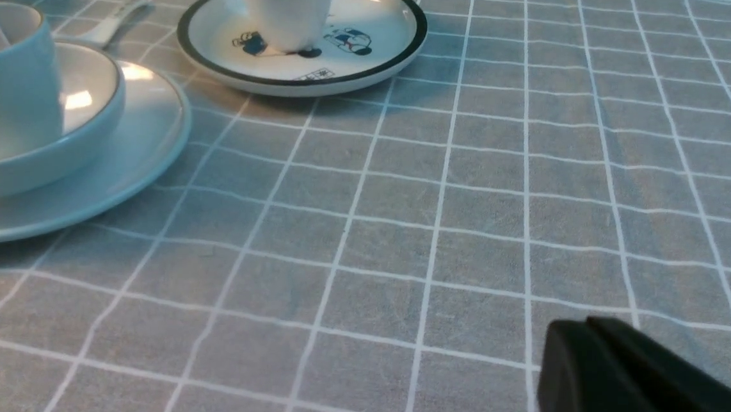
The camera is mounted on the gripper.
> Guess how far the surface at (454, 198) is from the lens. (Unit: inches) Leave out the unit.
13
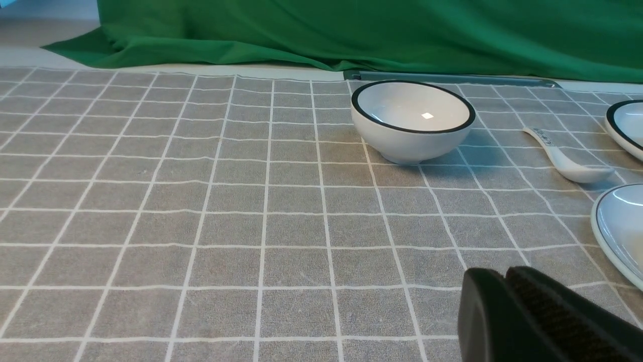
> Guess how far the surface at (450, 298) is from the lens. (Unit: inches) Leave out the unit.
12
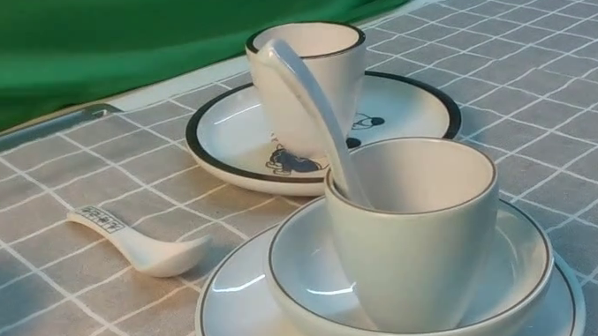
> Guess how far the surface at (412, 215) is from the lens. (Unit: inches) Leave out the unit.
12
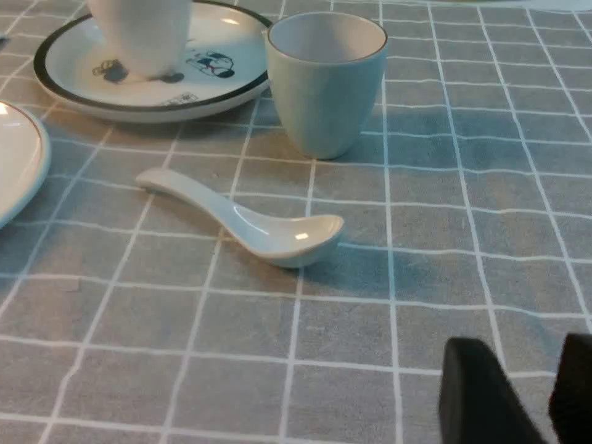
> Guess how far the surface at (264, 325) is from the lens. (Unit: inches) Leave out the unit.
11
